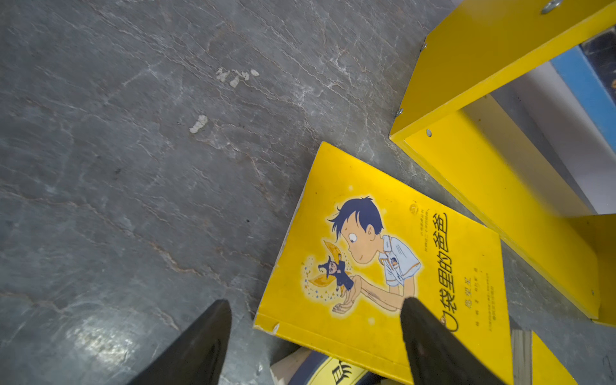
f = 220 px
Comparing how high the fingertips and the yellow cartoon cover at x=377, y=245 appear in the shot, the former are lower.
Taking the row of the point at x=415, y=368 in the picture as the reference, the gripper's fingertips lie above it.
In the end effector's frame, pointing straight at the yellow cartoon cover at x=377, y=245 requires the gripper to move down.
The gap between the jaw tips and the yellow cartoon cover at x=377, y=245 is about 0.109 m.
